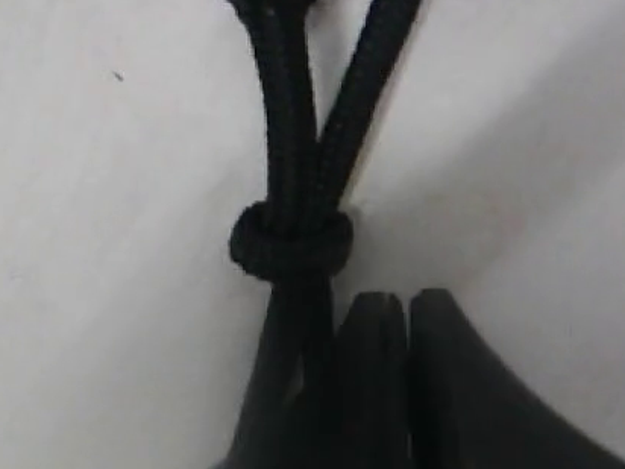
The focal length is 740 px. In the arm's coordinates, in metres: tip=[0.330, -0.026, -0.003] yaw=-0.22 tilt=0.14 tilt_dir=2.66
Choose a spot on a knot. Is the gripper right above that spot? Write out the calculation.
Knot: at (270, 257)
Going straight down, the gripper lands at: (424, 320)
Gap right in the picture ~ -0.024 m
Gap up in the picture ~ 0.018 m
Picture right, in the arm's axes = (cos(yaw), sin(yaw)) = (cos(-0.22), sin(-0.22)) = (0.976, -0.218)
Picture up, in the arm's axes = (-sin(yaw), cos(yaw)) = (0.218, 0.976)
Move = gap right * picture right + gap up * picture up = -0.024 * (0.976, -0.218) + 0.018 * (0.218, 0.976) = (-0.019, 0.023) m
New position = tip + move = (0.330, -0.026) + (-0.019, 0.023) = (0.311, -0.003) m
Distance to move = sqrt((-0.019)**2 + 0.023**2) = 0.030 m
Lined up (within 0.02 m)? 0.030 >= 0.02, so no
